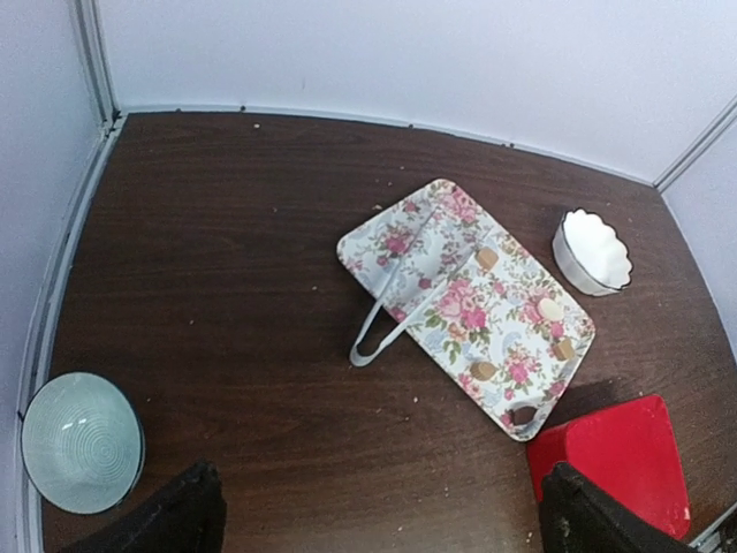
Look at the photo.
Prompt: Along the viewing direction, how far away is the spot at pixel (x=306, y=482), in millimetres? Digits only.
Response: 306

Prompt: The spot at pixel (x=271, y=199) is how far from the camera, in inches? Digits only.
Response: 17.4

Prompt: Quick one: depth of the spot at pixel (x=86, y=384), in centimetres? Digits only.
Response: 23.8

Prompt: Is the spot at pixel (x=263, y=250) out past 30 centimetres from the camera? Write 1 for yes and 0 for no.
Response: 1

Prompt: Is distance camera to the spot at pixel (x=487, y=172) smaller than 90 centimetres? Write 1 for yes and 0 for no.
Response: 1

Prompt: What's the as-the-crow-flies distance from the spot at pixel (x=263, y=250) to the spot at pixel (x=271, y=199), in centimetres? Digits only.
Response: 7.4

